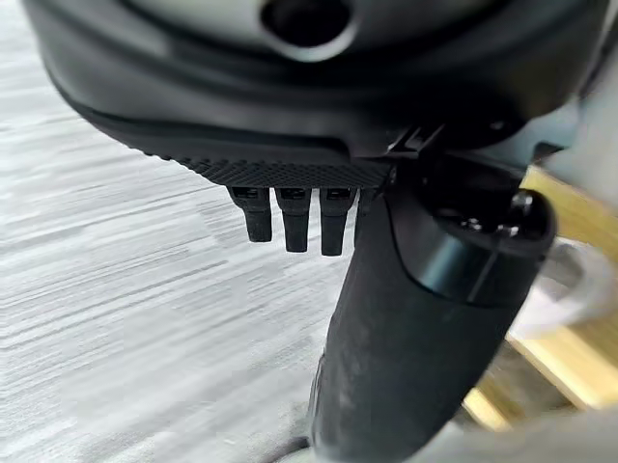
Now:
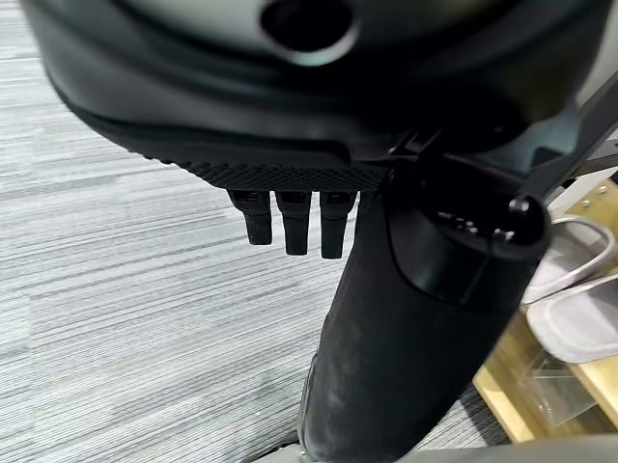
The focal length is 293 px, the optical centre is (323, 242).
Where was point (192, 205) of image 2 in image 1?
[157, 243]
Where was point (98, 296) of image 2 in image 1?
[63, 341]
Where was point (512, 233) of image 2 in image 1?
on the gripper
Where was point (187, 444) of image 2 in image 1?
out of view
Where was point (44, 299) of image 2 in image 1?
[11, 352]
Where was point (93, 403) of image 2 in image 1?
[61, 448]
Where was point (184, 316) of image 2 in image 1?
[152, 349]
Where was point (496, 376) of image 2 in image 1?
hidden
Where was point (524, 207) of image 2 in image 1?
on the gripper
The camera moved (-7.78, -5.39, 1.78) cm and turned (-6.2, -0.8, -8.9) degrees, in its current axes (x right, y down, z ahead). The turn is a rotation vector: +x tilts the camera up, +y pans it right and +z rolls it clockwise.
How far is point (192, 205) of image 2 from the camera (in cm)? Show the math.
In image 1: (157, 243)
Lens distortion: small
With the camera's turn undone = (157, 243) rotated by (6.2, 0.8, 8.9) degrees = (165, 186)
Disparity in x = 165 - 192 = -27 px
Pixels from centre = 165 - 323 = -158 px
Depth = (focal length * move right - pixels from centre * move ahead) / disparity = (293 * (-7.78) - (-158) * 1.78) / (-27) = (-2279.54 - (-281.24)) / (-27) = -1998.3 / (-27) = 74.0 cm
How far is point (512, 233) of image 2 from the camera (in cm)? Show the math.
In image 1: it moves with the camera, so can't triangulate
Estimated depth ≈ 5.2 cm
